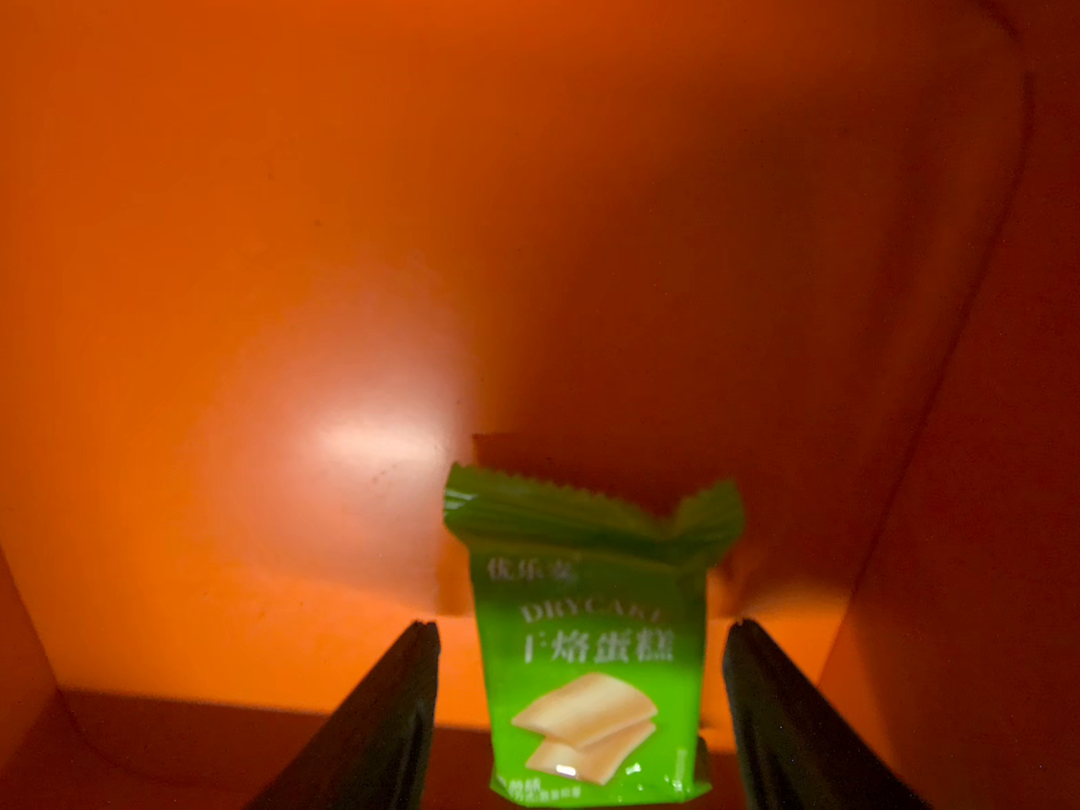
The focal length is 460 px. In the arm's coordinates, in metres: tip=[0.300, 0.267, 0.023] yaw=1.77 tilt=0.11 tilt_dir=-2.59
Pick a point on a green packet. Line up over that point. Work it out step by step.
Green packet: at (591, 576)
Where the gripper would land: (578, 652)
Gap right in the picture ≈ 0.003 m
Gap up in the picture ≈ 0.023 m
Picture right, in the arm's axes = (cos(yaw), sin(yaw)) = (cos(1.77), sin(1.77)) = (-0.198, 0.980)
Picture up, in the arm's axes = (-sin(yaw), cos(yaw)) = (-0.980, -0.198)
Move = gap right · picture right + gap up · picture up = 0.003 · (-0.198, 0.980) + 0.023 · (-0.980, -0.198) = (-0.023, -0.002) m
Target = tip + move = (0.300, 0.267) + (-0.023, -0.002) = (0.277, 0.265) m
Length of the move = √((-0.023)² + (-0.002)²) = 0.023 m
Lined up before the move (within 0.02 m)? 0.023 ≥ 0.02, so no
